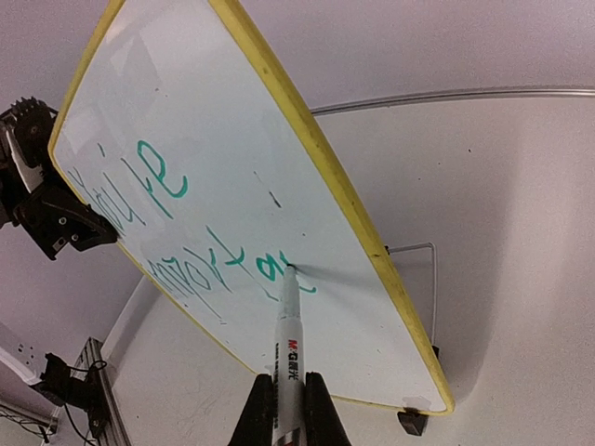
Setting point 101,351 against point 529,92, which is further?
point 101,351

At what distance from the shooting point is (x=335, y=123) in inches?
21.94

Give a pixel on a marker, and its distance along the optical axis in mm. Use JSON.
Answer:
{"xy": [290, 343], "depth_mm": 108}

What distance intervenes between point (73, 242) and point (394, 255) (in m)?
0.317

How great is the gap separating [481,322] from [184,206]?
245 millimetres

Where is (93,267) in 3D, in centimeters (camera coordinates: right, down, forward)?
(-47.9, 10.5, 67.8)

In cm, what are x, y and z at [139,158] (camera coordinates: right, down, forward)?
(-7.1, -3.1, 13.8)

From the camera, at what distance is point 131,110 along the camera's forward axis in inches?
4.58

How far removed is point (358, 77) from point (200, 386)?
557 mm

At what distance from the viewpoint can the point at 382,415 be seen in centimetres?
23.7

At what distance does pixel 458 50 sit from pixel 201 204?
43.1 centimetres

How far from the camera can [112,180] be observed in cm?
16.6

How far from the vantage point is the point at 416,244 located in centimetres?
31.2

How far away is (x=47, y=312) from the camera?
61.6 cm

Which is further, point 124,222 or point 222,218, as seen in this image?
point 124,222

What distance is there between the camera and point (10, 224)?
0.538 meters

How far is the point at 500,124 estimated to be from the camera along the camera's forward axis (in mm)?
320

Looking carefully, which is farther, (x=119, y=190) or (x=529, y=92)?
(x=529, y=92)
